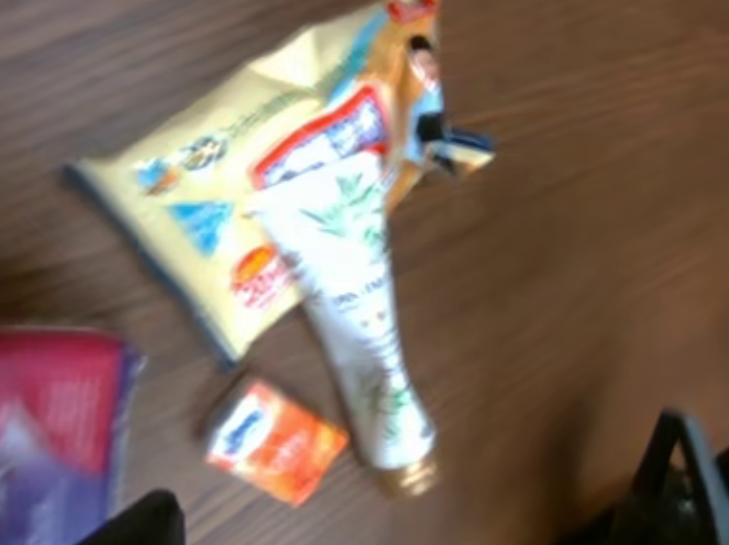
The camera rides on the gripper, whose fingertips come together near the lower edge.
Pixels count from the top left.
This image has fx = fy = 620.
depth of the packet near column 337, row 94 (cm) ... 32.4
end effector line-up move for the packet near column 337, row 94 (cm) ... 2.5 left, then 2.8 up
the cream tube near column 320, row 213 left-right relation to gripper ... left
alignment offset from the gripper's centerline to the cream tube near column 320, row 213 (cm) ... 3.5 left, then 3.2 down
